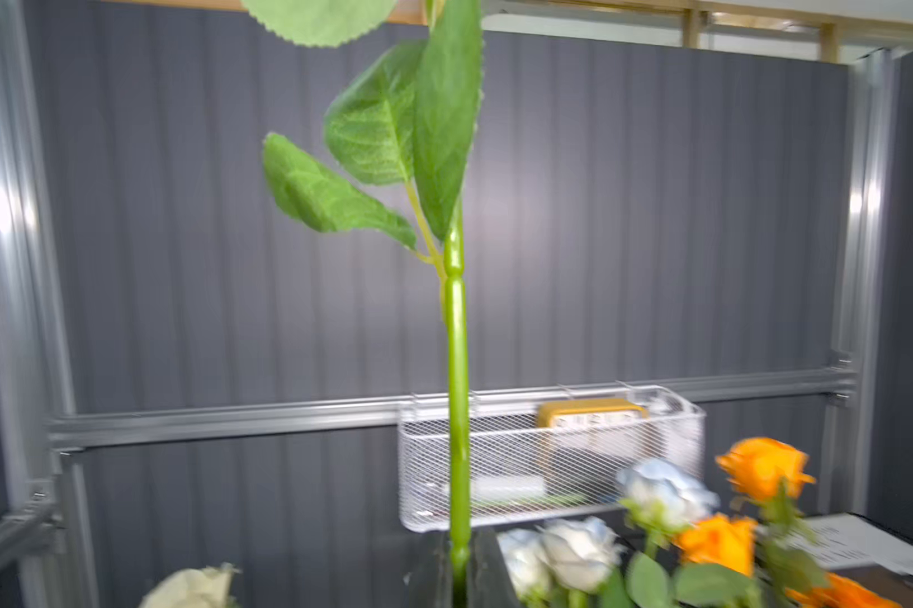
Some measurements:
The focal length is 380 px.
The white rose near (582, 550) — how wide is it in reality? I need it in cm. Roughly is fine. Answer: 6 centimeters
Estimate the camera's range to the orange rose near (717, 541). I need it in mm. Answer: 353 millimeters
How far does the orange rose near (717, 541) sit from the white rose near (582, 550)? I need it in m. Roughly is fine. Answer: 0.14 meters
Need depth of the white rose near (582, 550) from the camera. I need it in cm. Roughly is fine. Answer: 32 centimeters
